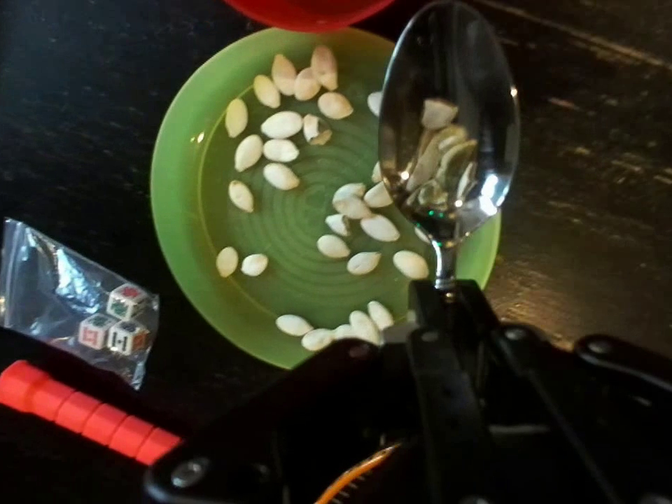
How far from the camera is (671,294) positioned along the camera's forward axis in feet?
0.831

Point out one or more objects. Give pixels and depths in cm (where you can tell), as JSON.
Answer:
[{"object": "clear bag", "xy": [43, 281]}, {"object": "plate", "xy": [178, 204], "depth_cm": 29.4}, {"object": "spoon", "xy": [461, 69], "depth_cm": 15.0}, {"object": "red dish", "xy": [314, 11]}]

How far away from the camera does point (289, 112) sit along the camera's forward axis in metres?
0.267

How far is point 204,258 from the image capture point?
30.4 cm

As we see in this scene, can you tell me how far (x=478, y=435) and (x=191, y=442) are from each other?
50 mm

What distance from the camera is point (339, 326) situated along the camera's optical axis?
30.0 cm

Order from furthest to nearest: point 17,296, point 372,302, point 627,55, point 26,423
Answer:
point 26,423
point 17,296
point 372,302
point 627,55

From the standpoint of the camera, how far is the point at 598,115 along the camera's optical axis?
0.238m

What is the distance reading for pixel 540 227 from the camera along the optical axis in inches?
10.26

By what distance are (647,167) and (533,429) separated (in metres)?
0.195

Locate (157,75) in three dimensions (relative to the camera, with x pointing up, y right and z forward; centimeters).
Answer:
(9.8, -9.9, 29.0)

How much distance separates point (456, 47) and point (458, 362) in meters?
0.093

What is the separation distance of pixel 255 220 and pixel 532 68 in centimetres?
16.4

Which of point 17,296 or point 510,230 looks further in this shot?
point 17,296

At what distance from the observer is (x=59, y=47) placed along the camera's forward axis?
0.986 feet

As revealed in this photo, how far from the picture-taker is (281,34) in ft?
0.834

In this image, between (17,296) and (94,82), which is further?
(17,296)

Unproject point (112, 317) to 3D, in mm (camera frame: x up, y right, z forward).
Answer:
(-42, -142, 330)
